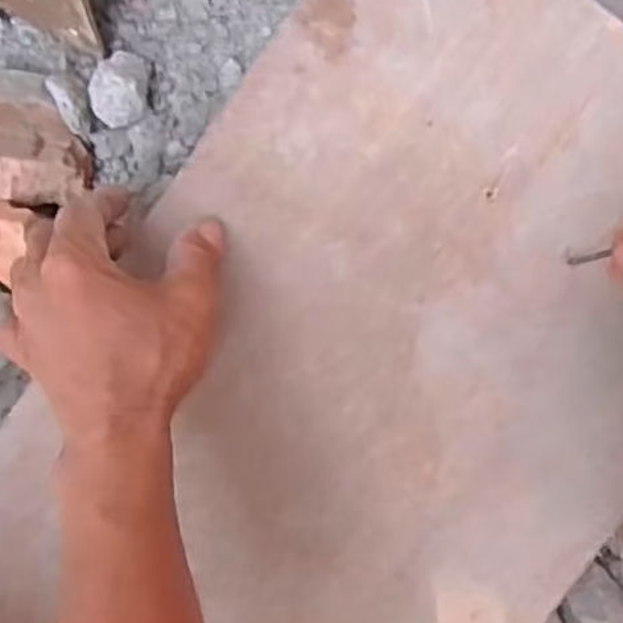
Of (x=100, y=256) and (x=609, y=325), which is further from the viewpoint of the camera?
(x=609, y=325)

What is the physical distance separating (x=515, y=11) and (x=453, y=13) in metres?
0.032

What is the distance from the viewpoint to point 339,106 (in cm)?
41.0

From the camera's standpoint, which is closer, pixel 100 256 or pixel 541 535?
pixel 100 256

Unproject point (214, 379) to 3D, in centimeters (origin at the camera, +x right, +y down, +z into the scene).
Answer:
(-5.0, 3.6, 42.3)

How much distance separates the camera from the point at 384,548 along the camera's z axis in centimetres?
42.3

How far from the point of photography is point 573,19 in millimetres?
399

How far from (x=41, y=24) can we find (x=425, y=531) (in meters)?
0.353

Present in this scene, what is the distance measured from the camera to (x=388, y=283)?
16.39 inches

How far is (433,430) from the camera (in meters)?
0.418

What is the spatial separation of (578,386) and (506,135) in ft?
0.456

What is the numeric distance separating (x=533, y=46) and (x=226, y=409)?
24.8 cm

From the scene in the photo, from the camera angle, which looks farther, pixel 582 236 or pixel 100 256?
pixel 582 236

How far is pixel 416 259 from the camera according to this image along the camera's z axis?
41.4 centimetres

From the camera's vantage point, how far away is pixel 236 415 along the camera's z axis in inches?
16.69

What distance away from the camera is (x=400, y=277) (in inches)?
16.34

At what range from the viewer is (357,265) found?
0.417 m

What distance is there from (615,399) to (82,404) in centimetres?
27.0

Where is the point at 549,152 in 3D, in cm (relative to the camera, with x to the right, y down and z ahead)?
(12.5, -8.3, 40.6)

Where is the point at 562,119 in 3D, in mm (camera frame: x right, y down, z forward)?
(132, -100, 405)

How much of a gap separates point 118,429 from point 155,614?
73mm
